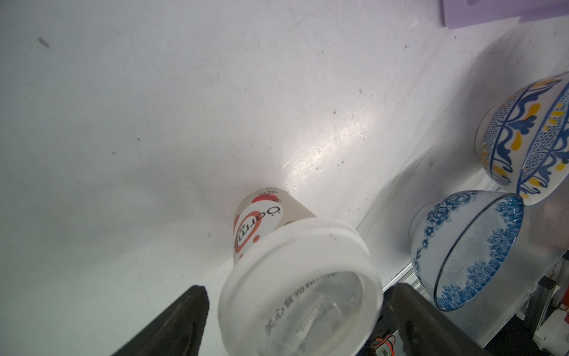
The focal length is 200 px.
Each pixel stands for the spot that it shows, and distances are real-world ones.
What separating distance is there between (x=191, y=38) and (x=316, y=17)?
0.218 feet

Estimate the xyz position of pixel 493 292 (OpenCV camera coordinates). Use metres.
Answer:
(0.419, 0.223, 0.415)

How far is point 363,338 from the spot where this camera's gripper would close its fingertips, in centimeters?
3.8

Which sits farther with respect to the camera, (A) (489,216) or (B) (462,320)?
(B) (462,320)

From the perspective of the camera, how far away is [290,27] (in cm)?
10.6

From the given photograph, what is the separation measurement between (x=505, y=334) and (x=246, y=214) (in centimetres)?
99.3

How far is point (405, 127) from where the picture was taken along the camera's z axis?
167mm

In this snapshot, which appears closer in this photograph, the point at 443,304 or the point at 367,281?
the point at 367,281

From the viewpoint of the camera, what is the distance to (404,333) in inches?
3.26

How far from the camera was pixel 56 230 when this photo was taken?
9.5 centimetres

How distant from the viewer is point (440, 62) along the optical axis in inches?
6.23

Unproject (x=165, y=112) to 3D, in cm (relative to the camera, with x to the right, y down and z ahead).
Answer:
(-6.2, -3.0, 9.7)

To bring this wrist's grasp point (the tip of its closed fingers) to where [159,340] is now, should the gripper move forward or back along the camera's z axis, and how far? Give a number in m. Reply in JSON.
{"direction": "back", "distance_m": 0.030}

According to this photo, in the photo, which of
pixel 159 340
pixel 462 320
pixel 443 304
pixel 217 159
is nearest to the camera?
pixel 159 340

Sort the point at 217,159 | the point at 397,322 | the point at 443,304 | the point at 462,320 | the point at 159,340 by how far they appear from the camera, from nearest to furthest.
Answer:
the point at 159,340, the point at 397,322, the point at 217,159, the point at 443,304, the point at 462,320

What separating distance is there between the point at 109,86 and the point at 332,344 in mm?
147

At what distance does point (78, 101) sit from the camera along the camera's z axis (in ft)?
0.275

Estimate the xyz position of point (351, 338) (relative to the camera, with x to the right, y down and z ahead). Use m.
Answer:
(0.027, 0.070, 0.093)

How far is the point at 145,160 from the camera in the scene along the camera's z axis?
10.0 cm

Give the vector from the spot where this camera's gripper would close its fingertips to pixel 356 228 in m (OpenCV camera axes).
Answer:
(0.059, -0.007, 0.091)

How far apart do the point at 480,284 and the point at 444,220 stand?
0.349 feet

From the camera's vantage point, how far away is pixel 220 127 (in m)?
0.109

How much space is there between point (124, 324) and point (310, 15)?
0.205 meters

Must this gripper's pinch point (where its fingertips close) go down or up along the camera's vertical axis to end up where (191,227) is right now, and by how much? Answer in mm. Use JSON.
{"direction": "up", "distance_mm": 22}

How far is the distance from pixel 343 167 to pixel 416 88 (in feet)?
0.269

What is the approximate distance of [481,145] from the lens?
0.674 feet

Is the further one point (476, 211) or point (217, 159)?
point (476, 211)
